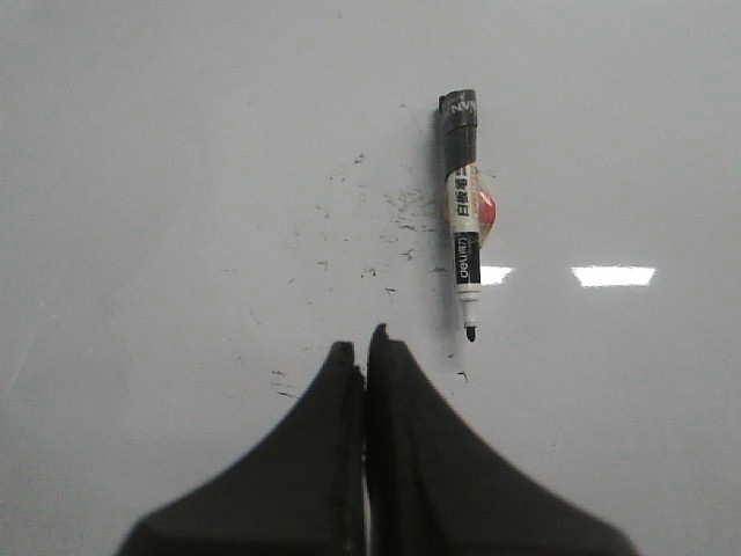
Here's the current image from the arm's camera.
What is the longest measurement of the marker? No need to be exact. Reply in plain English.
Roughly 127 mm at its longest.
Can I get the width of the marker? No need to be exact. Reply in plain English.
About 16 mm.
